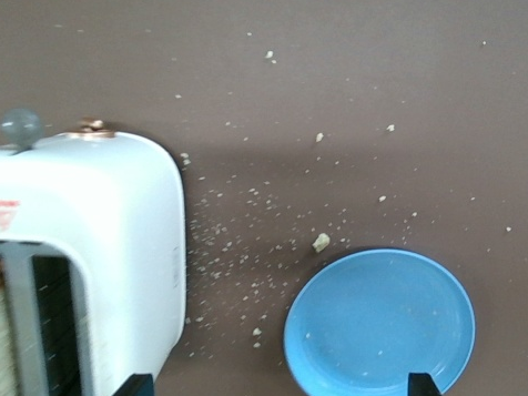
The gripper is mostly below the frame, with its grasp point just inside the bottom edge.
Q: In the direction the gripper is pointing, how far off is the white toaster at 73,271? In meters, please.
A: ~0.107 meters
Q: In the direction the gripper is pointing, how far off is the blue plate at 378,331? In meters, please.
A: ~0.292 meters
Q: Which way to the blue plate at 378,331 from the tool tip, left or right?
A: Right
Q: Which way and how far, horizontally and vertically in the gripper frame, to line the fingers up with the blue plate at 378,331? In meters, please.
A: Right 0.084 meters, down 0.083 meters
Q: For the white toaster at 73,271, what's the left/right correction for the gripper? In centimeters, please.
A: Left 13.9 centimeters
